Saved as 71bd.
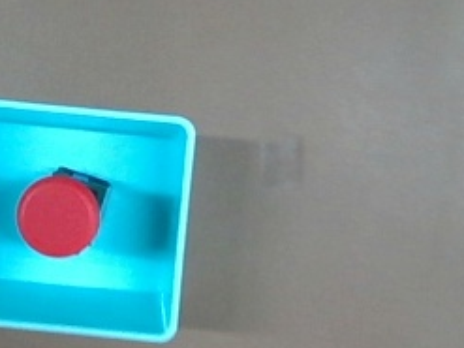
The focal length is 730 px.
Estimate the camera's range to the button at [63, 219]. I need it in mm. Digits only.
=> 335
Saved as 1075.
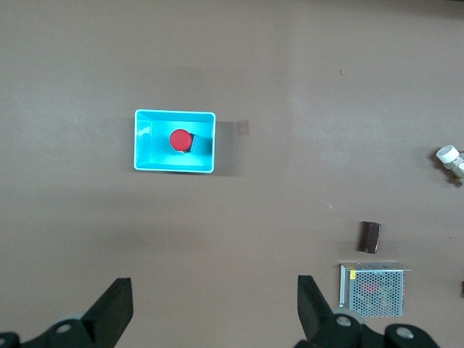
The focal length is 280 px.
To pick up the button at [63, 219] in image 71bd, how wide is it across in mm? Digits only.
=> 38
